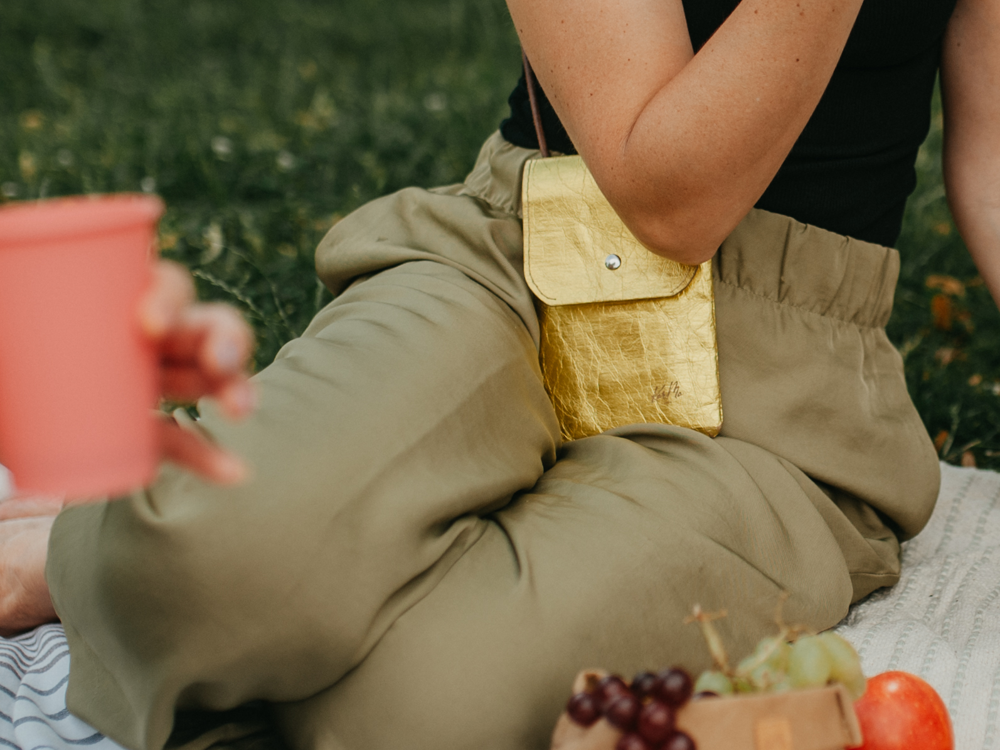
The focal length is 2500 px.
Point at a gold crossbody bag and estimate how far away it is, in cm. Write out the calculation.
Pixel: (611, 306)
Endpoints: (521, 59), (670, 423)
Apparent size = √((670 − 521)² + (423 − 59)²) = 393 px
Actual size ≈ 23.6 cm
Distance from the camera = focal length × actual size ÷ apparent size = 2500 × 23.6 ÷ 393 = 150.1 cm
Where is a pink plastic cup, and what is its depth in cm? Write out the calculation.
Pixel: (64, 339)
Endpoints: (37, 202), (91, 500)
Apparent size = √((91 − 37)² + (500 − 202)²) = 303 px
Actual size ≈ 11.5 cm
Distance from the camera = focal length × actual size ÷ apparent size = 2500 × 11.5 ÷ 303 = 94.9 cm
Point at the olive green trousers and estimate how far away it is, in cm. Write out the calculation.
Pixel: (484, 512)
Endpoints: (78, 660), (898, 363)
Apparent size = √((898 − 78)² + (660 − 363)²) = 872 px
Actual size ≈ 47.9 cm
Distance from the camera = focal length × actual size ÷ apparent size = 2500 × 47.9 ÷ 872 = 137.3 cm
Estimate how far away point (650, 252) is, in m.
1.486
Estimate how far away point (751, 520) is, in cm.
144.8
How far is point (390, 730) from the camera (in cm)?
130.8
